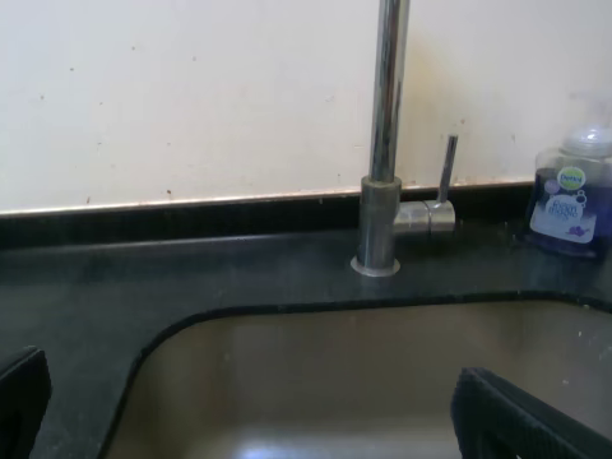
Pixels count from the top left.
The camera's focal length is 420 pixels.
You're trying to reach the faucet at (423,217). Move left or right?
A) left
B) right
B
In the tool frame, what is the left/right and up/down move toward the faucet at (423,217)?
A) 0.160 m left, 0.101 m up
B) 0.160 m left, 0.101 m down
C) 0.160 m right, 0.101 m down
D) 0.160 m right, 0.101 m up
C
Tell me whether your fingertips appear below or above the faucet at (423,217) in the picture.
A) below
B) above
A
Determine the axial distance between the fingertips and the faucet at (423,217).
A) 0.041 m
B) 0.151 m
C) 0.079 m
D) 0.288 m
D
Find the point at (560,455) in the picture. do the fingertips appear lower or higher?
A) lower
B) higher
B
